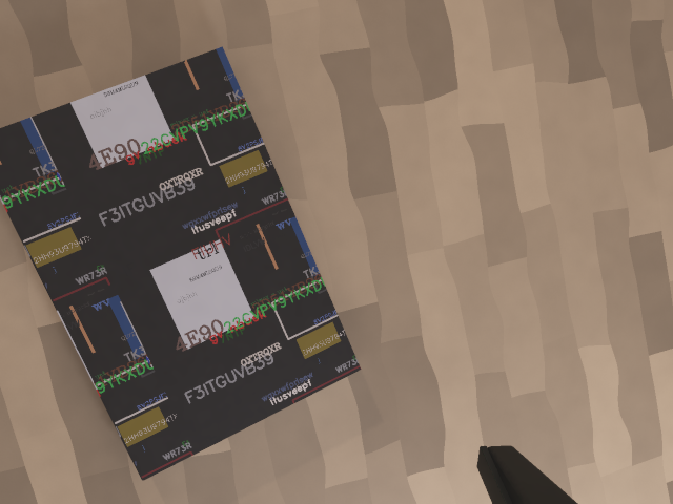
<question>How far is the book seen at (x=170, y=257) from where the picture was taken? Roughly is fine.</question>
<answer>33 cm</answer>
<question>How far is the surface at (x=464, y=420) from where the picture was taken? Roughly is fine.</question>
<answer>42 cm</answer>
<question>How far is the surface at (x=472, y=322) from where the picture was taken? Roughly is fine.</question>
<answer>42 cm</answer>
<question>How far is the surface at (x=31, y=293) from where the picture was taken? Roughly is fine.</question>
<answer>34 cm</answer>
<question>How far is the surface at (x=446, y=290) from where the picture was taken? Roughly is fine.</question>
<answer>41 cm</answer>
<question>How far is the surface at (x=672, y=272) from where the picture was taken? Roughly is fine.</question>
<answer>46 cm</answer>
